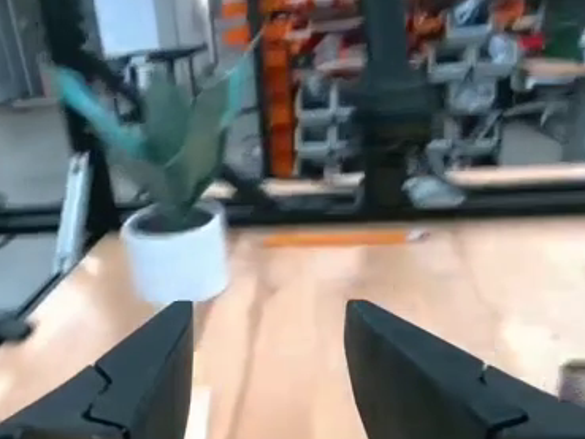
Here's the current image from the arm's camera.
> Which is closer: point <30, 324>, point <424, 243>? Answer in a sentence.
That's point <30, 324>.
> From where this photo was taken, how far away is point <105, 16>? Tell me briefly.
Depth: 4.61 m.
> Find the depth of point <560, 34>. Answer in a sentence.
It's about 2.16 m away.
> Estimate how far from the lens point <324, 103> is. Answer in a sentence.
I'd say 2.24 m.
